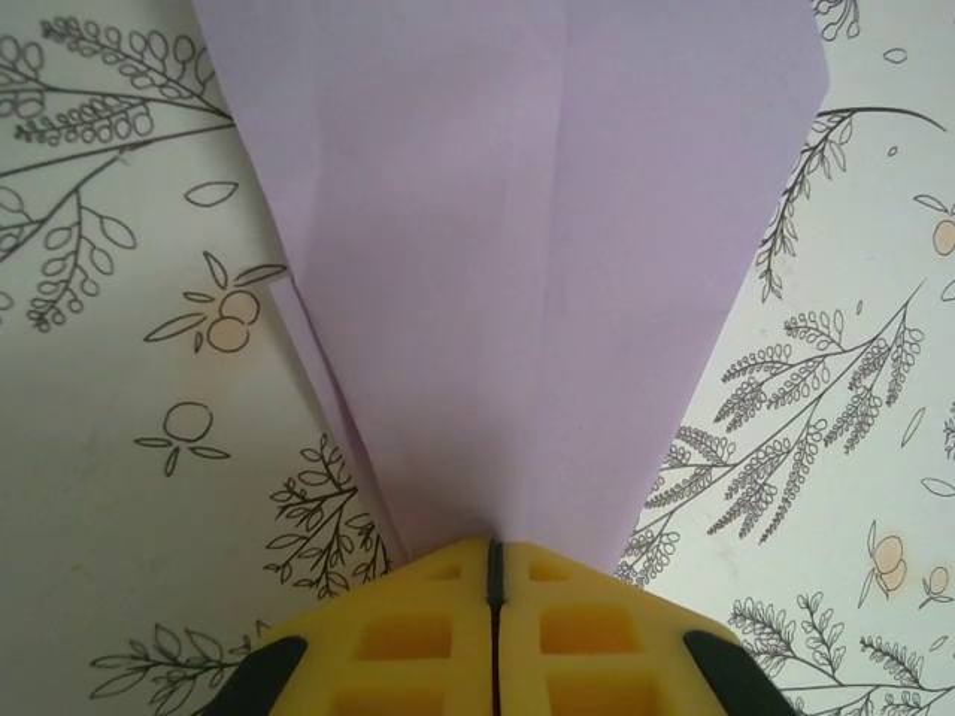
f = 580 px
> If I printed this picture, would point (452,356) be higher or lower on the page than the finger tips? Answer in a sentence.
In the picture, point (452,356) appears higher than the finger tips.
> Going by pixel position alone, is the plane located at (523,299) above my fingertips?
Yes.
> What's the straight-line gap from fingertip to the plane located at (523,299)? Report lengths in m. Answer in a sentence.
The separation between the fingertips and the plane located at (523,299) measures 0.044 meters.
